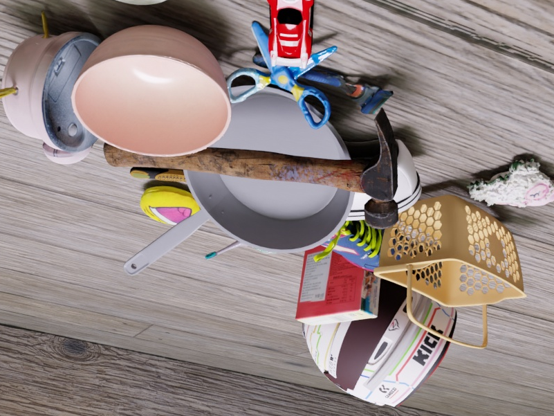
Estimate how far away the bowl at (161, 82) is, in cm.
61.1
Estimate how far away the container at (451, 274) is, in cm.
83.1
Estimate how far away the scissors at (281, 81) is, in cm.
60.5
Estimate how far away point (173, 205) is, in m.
0.95
